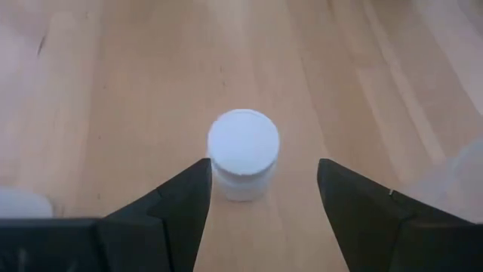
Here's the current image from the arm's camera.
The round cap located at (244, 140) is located 22 mm from the end effector's fingertips.
